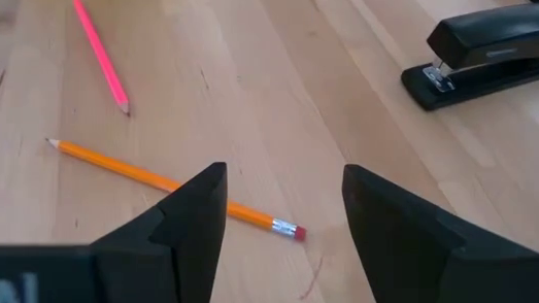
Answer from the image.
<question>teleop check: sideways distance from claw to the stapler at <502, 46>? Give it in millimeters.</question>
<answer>146mm to the right.</answer>
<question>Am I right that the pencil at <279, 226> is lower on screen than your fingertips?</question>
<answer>Yes.</answer>
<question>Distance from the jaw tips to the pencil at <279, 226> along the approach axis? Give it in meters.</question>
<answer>About 0.063m.</answer>
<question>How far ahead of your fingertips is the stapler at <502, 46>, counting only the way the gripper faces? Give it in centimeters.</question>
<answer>About 11.7cm.</answer>
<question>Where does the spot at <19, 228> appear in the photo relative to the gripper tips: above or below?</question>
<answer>Below.</answer>
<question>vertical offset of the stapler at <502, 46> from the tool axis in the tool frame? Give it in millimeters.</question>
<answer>30mm up.</answer>
